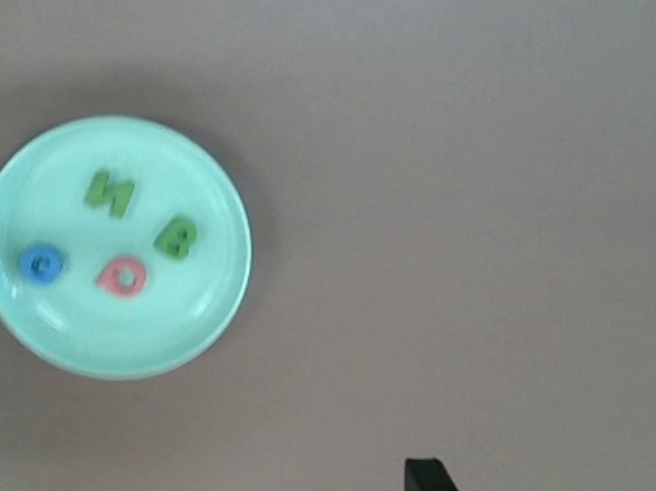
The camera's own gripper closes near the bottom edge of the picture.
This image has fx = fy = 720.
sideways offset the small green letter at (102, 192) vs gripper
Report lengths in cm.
left 8.8 centimeters

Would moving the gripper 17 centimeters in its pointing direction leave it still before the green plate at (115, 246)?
yes

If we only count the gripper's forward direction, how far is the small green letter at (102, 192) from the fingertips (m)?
0.375 meters

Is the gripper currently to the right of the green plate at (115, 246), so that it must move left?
yes

